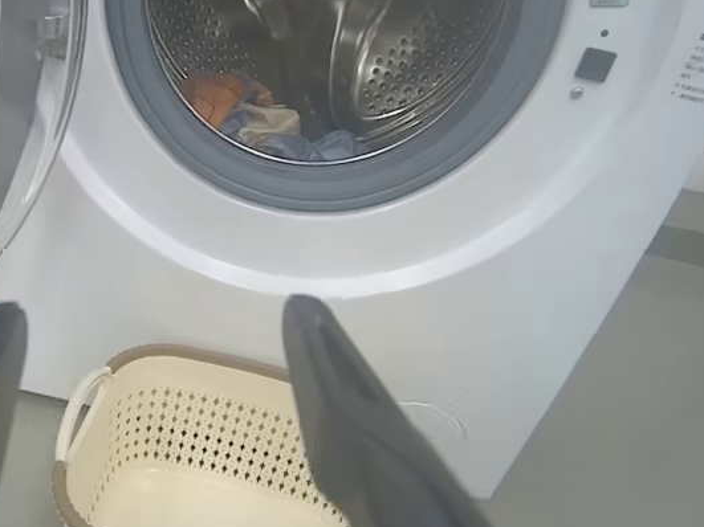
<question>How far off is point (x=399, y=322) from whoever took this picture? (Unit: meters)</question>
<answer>0.582 meters from the camera.</answer>
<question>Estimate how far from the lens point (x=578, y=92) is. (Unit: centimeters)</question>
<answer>50.1 centimeters from the camera.</answer>
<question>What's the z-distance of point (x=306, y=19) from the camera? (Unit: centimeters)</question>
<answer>74.4 centimeters from the camera.</answer>
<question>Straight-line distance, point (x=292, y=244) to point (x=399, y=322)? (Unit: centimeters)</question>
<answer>Estimated: 11.1 centimeters.</answer>
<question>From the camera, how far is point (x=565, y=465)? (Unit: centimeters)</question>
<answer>Its depth is about 81.6 centimeters.</answer>
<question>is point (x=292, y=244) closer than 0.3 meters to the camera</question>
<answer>no</answer>
